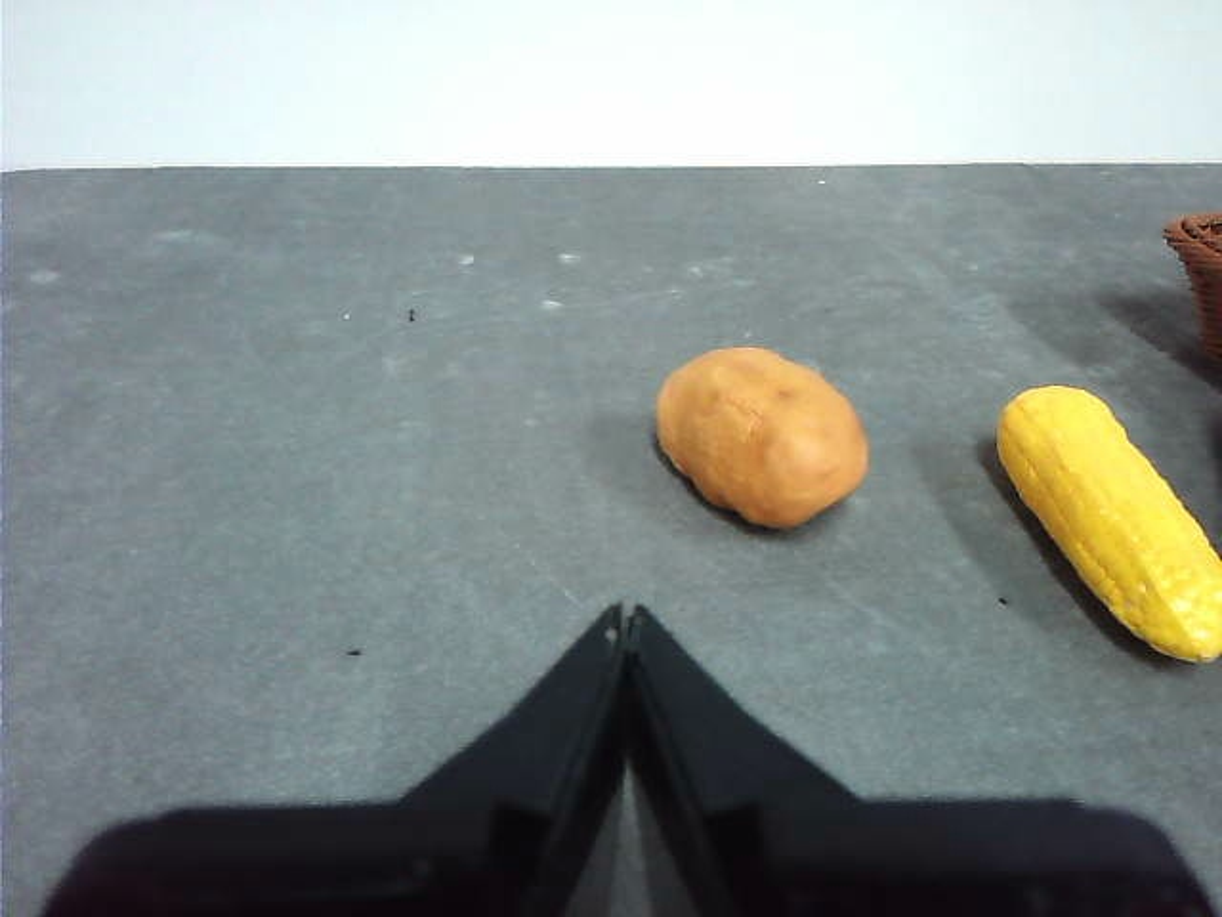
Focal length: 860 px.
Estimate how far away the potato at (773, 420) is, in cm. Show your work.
Actual span ~ 6.3 cm
Endpoints: (700, 494), (820, 374)
Span in the image = sqrt((820 - 700)**2 + (494 - 374)**2) = 170 px
Depth = focal length * actual span / span in the image = 860 * 6.3 / 170 = 31.9 cm
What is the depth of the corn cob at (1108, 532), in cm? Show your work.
Actual span ~ 4.2 cm
Endpoints: (1071, 562), (1169, 486)
Span in the image = sqrt((1169 - 1071)**2 + (562 - 486)**2) = 124 px
Depth = focal length * actual span / span in the image = 860 * 4.2 / 124 = 29.1 cm
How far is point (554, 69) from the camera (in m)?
0.675
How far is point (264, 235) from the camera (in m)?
0.561
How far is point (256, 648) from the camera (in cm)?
27.0
